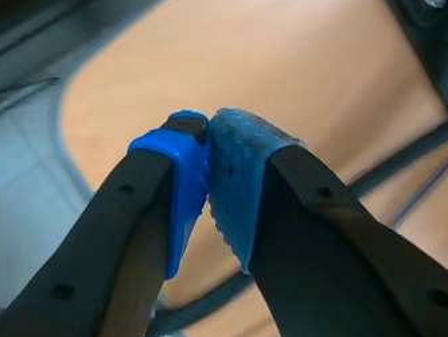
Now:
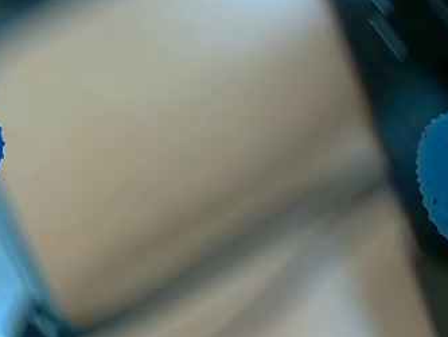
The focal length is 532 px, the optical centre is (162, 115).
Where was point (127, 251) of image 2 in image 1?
hidden
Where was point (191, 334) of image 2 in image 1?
hidden
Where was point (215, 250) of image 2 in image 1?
hidden
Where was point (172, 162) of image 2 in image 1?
hidden
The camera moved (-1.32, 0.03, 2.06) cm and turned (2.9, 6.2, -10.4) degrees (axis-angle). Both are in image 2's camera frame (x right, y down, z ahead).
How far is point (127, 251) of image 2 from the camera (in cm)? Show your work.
In image 1: hidden, so can't triangulate
Depth ≈ 34.2 cm
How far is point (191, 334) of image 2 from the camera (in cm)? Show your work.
In image 1: hidden, so can't triangulate
Depth ≈ 34.7 cm
